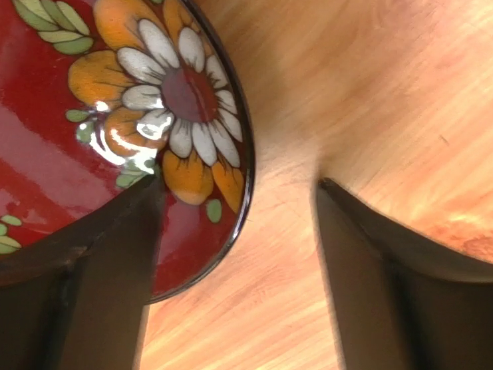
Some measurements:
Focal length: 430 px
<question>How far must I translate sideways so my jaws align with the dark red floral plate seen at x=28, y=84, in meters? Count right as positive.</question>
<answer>-0.067</answer>
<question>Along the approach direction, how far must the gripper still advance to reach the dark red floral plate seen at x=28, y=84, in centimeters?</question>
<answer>1.8</answer>
